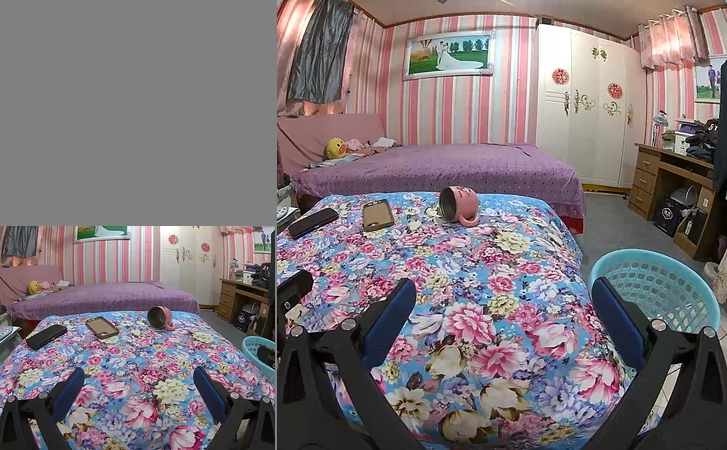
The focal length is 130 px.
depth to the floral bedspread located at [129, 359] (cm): 30.7
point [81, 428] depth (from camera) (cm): 15.1
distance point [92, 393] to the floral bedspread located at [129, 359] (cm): 12.4
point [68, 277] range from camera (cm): 262.0
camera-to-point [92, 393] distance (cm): 21.0
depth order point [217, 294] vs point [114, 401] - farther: point [217, 294]
